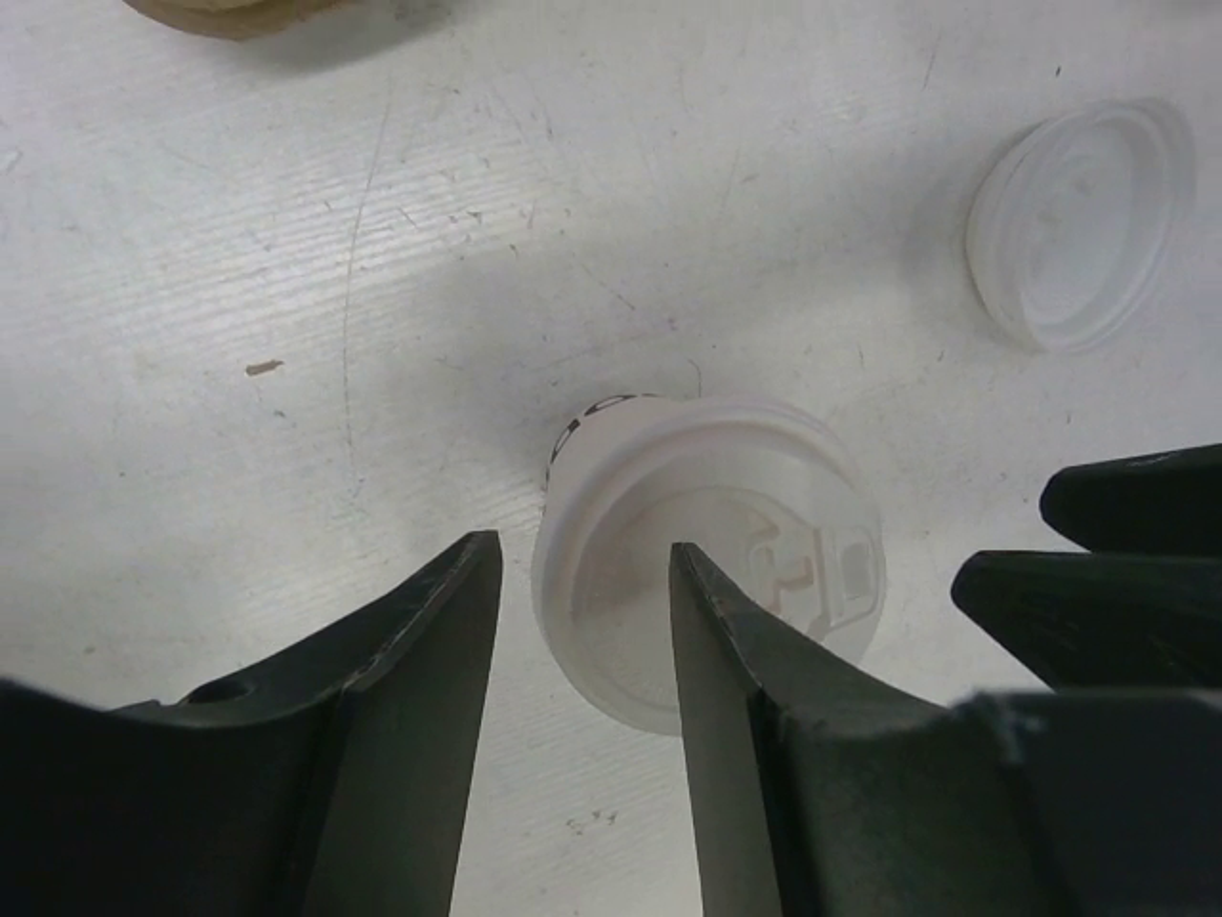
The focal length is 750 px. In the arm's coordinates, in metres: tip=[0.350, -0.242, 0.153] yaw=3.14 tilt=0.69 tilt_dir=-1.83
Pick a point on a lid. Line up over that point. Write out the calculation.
Lid: at (1075, 220)
Spot straight below the gripper: (565, 520)
Gap right in the picture ≈ 0.212 m
Gap up in the picture ≈ 0.080 m
Picture right, in the arm's axes = (cos(yaw), sin(yaw)) = (cos(3.14), sin(3.14)) = (-1.000, 0.002)
Picture up, in the arm's axes = (-sin(yaw), cos(yaw)) = (-0.002, -1.000)
Move = gap right × picture right + gap up × picture up = 0.212 × (-1.000, 0.002) + 0.080 × (-0.002, -1.000) = (-0.212, -0.080) m
New position = tip + move = (0.350, -0.242) + (-0.212, -0.080) = (0.138, -0.322) m
Distance to move = √((-0.212)² + (-0.080)²) = 0.227 m
Lined up before moving (within 0.02 m)? 0.227 ≥ 0.02, so no
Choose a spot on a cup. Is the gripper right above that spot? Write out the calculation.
Cup: at (749, 478)
Spot straight below the gripper: (565, 520)
Gap right in the picture ≈ 0.042 m
Gap up in the picture ≈ 0.009 m
Picture right, in the arm's axes = (cos(yaw), sin(yaw)) = (cos(3.14), sin(3.14)) = (-1.000, 0.002)
Picture up, in the arm's axes = (-sin(yaw), cos(yaw)) = (-0.002, -1.000)
Move = gap right × picture right + gap up × picture up = 0.042 × (-1.000, 0.002) + 0.009 × (-0.002, -1.000) = (-0.042, -0.009) m
New position = tip + move = (0.350, -0.242) + (-0.042, -0.009) = (0.308, -0.251) m
Distance to move = √((-0.042)² + (-0.009)²) = 0.043 m
Lined up (within 0.02 m)? 0.043 ≥ 0.02, so no
